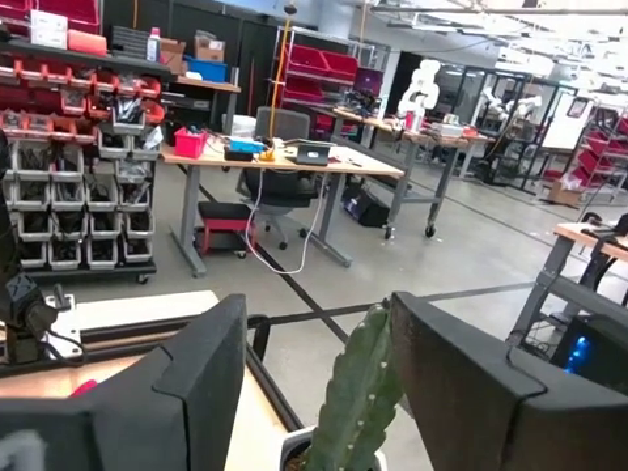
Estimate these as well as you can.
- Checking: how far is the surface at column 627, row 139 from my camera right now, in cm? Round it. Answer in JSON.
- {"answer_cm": 532}
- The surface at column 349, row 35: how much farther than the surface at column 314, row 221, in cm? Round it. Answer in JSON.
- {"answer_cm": 213}
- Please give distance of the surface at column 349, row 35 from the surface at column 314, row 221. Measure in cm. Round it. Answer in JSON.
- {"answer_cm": 337}
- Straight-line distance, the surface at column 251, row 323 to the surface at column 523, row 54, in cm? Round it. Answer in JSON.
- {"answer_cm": 605}
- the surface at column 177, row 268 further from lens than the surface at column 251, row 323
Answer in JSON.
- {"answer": true}
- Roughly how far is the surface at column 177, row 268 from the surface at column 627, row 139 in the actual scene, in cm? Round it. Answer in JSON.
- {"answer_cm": 547}
